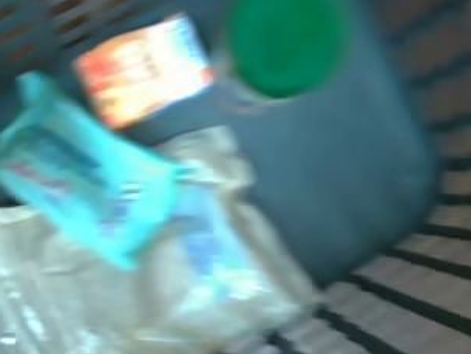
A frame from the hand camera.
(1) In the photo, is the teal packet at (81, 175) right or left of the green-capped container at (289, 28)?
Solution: left
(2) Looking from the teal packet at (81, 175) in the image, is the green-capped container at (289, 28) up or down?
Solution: up
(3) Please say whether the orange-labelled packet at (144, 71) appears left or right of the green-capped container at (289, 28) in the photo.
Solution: left
